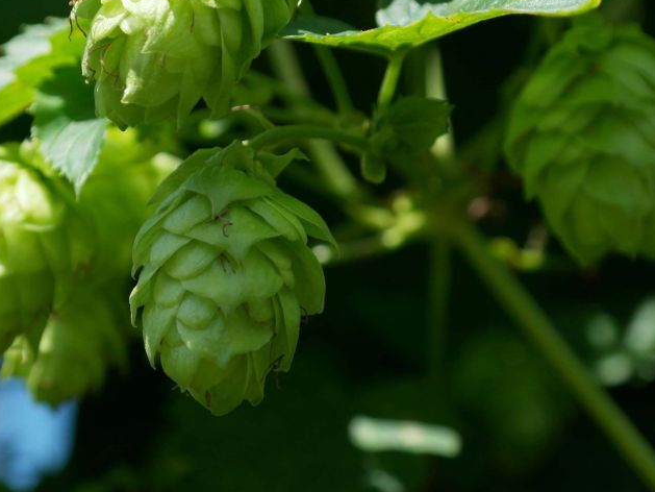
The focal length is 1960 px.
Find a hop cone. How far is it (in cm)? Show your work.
Position in the image: (225, 277)
Edge pixels: (217, 413), (235, 144)
Size in pixels = √((235 − 217)² + (413 − 144)²) = 270 px
Real size ≈ 3.7 cm
Distance from the camera = focal length × real size ÷ size in pixels = 1960 × 3.7 ÷ 270 = 26.9 cm
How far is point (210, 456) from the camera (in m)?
0.387
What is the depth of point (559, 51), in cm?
31.6
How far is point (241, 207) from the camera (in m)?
0.273
